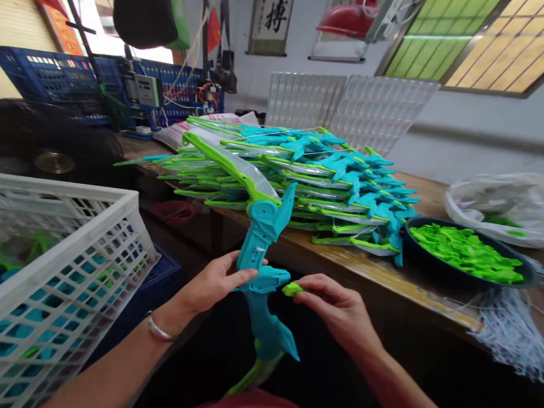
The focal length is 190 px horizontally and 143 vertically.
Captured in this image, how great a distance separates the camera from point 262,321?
330 mm

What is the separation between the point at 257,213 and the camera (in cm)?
29.0

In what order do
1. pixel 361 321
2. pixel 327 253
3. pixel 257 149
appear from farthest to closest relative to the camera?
1. pixel 327 253
2. pixel 257 149
3. pixel 361 321

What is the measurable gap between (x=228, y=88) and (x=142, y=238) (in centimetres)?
150.3

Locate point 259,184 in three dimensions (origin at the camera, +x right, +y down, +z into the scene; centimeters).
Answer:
(-2.1, -3.9, 29.6)

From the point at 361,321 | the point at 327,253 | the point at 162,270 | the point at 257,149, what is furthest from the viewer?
the point at 162,270

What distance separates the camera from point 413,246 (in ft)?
1.879

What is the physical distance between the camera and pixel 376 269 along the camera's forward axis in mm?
555

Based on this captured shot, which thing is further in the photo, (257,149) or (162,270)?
(162,270)

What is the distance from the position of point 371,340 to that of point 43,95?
1.726m

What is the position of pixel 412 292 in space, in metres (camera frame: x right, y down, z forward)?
(0.342, 0.287, 0.502)

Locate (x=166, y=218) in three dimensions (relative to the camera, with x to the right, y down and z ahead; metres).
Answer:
(-0.825, 0.144, 1.441)

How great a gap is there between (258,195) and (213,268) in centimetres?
15.8

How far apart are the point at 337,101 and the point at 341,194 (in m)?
0.729

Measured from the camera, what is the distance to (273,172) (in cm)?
56.1

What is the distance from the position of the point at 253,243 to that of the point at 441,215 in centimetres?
102.4

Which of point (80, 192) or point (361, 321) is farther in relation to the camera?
point (80, 192)

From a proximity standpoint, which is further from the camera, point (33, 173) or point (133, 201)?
point (33, 173)

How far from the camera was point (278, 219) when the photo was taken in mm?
301

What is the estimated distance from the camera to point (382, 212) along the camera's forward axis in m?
0.586

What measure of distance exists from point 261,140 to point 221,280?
497mm

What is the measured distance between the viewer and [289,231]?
60.6 centimetres

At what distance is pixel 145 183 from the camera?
1.502 meters
